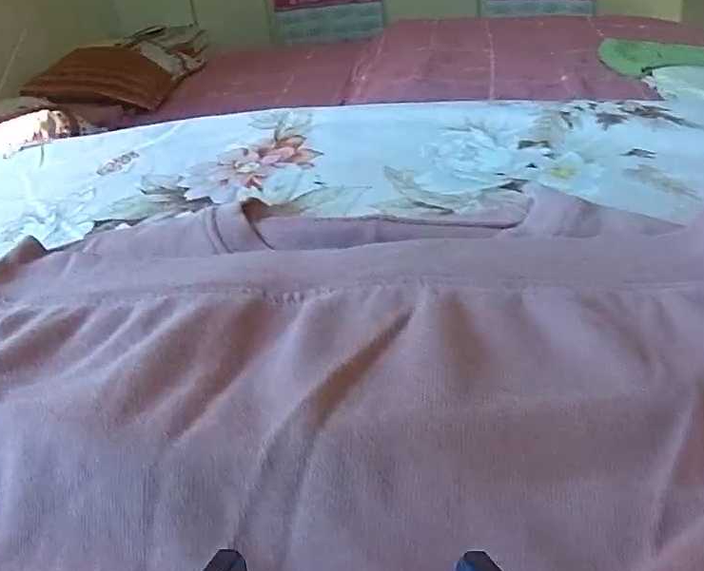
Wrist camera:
What's the camera's distance to the point at (x=439, y=48)?
(A) 169 cm (B) 265 cm
Answer: (A)
Relative to the camera, is the point at (x=46, y=379) farther off than the point at (x=446, y=83)?
(A) No (B) Yes
Answer: (A)
So is the point at (x=308, y=29) further from the camera than 100 cm, would you say?
(A) Yes (B) No
Answer: (A)
Please report the distance between the lens and the point at (x=350, y=251).
(A) 35 cm (B) 54 cm (C) 23 cm
Answer: (A)
